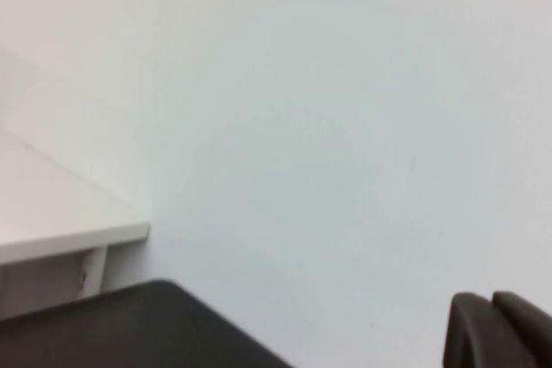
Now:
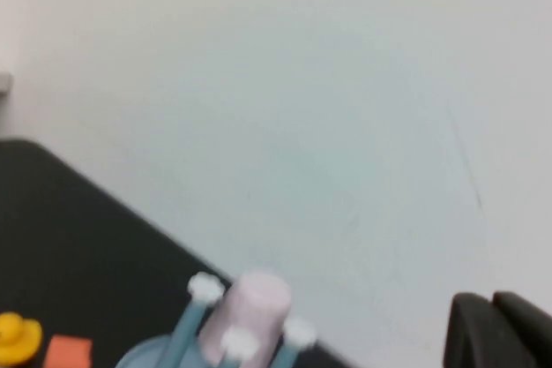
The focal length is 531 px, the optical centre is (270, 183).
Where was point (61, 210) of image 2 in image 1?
[198, 349]
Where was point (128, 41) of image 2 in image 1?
[244, 185]
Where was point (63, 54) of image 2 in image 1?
[191, 201]
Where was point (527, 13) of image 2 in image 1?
out of view
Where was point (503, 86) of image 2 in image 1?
out of view
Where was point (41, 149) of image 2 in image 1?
[177, 287]
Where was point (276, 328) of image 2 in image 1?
out of view
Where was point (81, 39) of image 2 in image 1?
[205, 187]
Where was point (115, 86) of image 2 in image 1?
[237, 225]
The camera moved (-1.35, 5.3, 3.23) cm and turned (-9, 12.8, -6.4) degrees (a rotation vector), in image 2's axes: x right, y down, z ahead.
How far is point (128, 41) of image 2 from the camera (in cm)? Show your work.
Match in image 1: (244, 185)
Lens distortion: small
With the camera's turn undone = (244, 185) rotated by (9, -12.8, 6.4) degrees = (125, 89)
Parallax in y = 89 - 41 = 48 px
Pixels from centre = 89 - 183 = -94 px
Depth = (focal length * move down - pixels from centre * move ahead) / parallax = (531 * 5.3 - (-94) * 3.23) / 48 = (2814.3 - (-303.62)) / 48 = 3117.92 / 48 = 65.0 cm
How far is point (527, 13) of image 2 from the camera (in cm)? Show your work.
Match in image 1: out of view, so can't triangulate
Depth by eye ~ 45.5 cm
